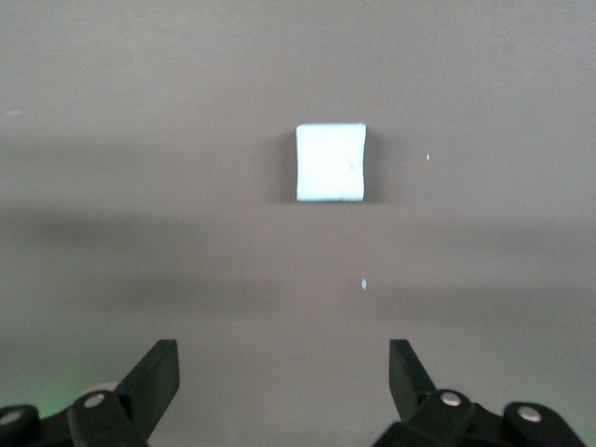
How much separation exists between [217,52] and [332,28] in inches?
4.31

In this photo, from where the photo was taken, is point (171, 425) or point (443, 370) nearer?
point (443, 370)

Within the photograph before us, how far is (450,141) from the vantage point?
0.347m

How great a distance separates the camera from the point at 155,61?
343 mm

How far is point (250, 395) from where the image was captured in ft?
1.457

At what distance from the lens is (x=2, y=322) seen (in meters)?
0.435

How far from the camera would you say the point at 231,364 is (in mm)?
433

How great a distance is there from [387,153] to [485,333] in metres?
0.233

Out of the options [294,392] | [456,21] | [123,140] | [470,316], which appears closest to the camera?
[456,21]

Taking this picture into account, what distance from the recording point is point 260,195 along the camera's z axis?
0.374 metres

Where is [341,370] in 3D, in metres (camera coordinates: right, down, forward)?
(0.048, 0.172, 0.426)

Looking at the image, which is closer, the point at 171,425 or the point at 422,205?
the point at 422,205

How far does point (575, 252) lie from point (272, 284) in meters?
0.320

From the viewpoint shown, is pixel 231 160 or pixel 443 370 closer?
pixel 231 160

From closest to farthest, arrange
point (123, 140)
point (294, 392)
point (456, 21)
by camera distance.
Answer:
point (456, 21) < point (123, 140) < point (294, 392)

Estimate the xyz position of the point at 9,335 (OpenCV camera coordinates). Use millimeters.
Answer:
(-358, 137, 440)

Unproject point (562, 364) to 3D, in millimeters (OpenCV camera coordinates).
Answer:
(298, 159, 405)

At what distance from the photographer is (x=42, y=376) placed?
1.485 ft

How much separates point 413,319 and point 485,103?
0.234 metres

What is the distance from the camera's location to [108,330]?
1.410 feet

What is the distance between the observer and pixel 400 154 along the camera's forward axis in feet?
1.160

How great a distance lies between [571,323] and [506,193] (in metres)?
0.171

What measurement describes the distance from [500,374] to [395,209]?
237mm
